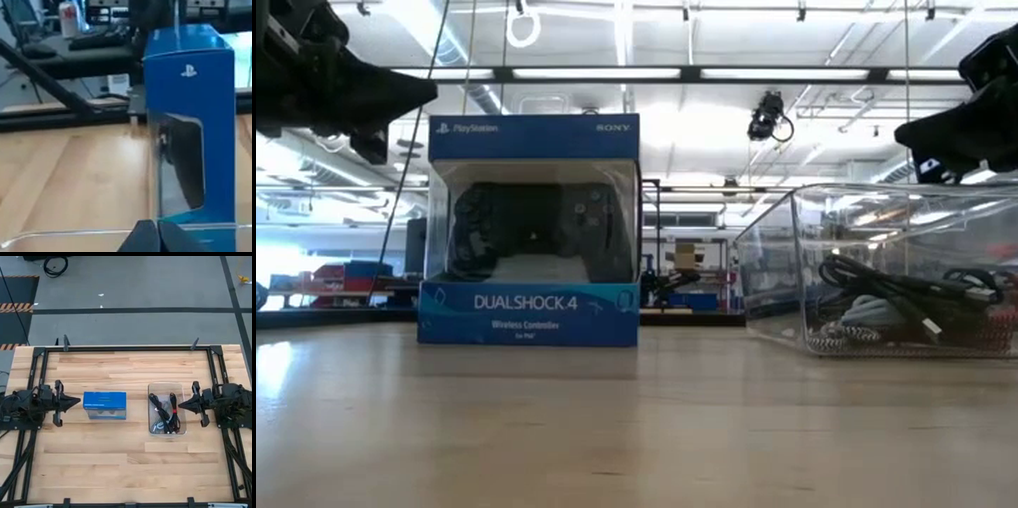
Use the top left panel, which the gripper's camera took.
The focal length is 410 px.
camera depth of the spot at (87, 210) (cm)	47
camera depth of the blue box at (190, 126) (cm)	32
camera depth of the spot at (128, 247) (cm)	8
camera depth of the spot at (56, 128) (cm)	76
